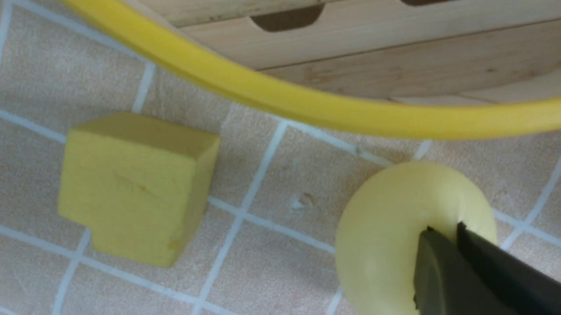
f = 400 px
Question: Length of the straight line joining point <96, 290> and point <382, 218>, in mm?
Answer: 117

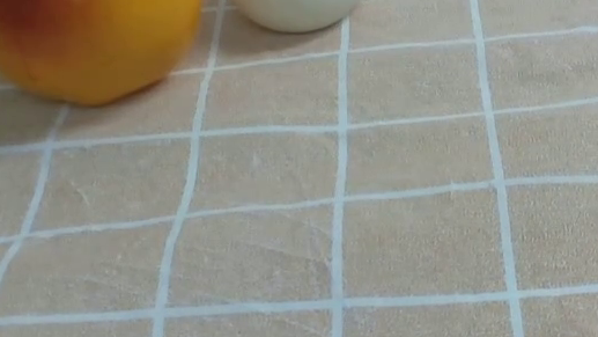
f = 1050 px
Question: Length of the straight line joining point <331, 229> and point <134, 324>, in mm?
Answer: 60

